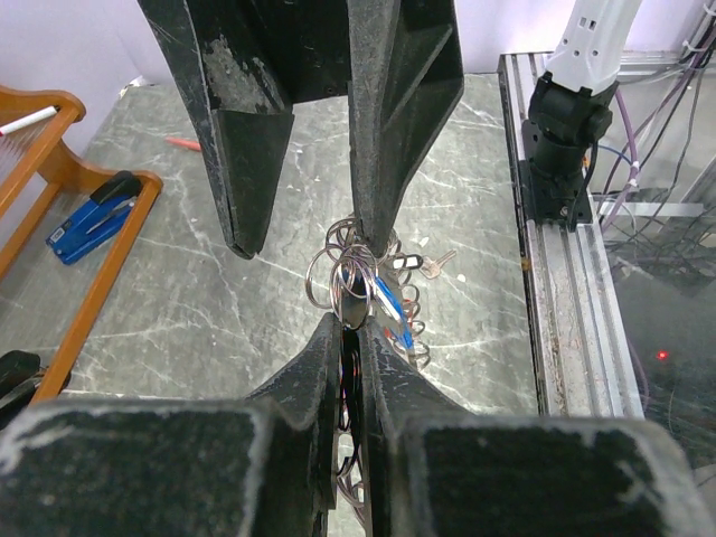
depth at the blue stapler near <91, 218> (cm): 60
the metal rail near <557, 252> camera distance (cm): 54
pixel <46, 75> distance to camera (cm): 70
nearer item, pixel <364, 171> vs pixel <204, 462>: pixel <204, 462>
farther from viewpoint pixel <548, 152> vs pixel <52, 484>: pixel <548, 152>
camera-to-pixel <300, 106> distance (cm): 76
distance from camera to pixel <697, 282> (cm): 83
